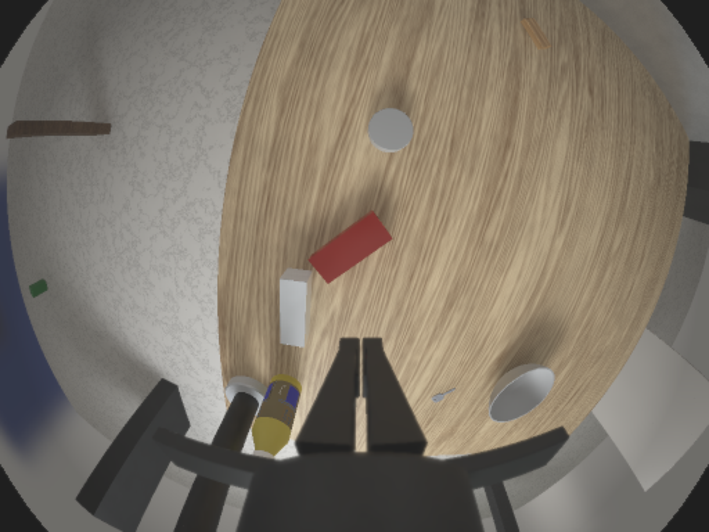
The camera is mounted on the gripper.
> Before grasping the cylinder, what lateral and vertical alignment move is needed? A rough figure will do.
Shift it 3 cm right and 14 cm up.
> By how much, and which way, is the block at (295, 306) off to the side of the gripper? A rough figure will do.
Probably 8 cm left.
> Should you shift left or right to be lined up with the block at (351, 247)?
Left, that's it.
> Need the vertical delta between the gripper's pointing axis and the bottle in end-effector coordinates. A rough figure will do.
A correction of 21 cm down.
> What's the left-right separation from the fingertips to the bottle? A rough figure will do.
Roughly 11 cm left for the bottle.
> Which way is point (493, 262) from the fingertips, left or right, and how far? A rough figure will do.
Maybe 18 cm right.
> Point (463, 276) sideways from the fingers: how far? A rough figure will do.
Probably 14 cm right.
